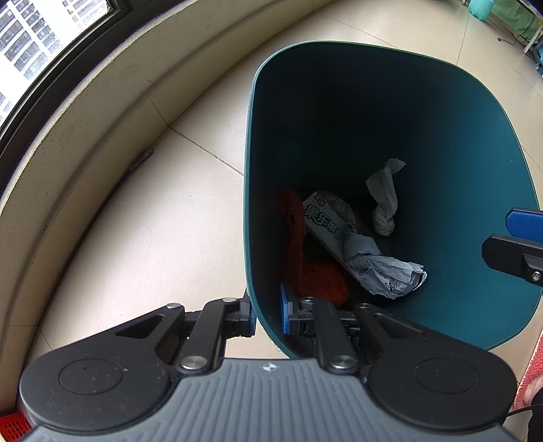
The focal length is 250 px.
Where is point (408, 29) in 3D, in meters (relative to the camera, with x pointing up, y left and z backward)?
(0.685, -0.479, -0.586)

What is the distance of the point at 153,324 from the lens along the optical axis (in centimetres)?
8.3

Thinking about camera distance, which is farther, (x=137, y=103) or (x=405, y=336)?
(x=137, y=103)

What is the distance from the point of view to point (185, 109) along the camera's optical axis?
20.96 inches

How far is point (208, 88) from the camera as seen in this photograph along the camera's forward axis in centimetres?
54.1

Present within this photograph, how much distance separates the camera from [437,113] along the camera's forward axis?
0.209 metres

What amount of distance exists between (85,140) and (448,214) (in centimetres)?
59.8

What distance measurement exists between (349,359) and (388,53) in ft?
0.730

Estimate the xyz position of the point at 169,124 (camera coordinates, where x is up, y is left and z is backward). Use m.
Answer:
(0.236, 0.231, -0.525)

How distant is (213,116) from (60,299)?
56.2 cm

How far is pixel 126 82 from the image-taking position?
37.6cm

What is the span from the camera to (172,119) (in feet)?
1.715

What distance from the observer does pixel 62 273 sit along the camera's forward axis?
0.452 m

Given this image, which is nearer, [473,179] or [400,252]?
[473,179]

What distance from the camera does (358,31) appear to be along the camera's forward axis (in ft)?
1.877

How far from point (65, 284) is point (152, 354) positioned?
23.41 inches

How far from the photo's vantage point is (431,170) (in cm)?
26.3

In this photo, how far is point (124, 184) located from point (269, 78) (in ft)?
1.504

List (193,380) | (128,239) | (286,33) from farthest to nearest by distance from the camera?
(286,33)
(128,239)
(193,380)

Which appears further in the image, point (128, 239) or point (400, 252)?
point (128, 239)

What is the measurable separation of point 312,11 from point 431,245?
0.803 m

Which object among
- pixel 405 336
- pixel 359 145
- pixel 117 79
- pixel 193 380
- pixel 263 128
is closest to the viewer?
pixel 193 380

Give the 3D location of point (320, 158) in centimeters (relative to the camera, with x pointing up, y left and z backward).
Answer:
(8.7, -6.3, -31.1)
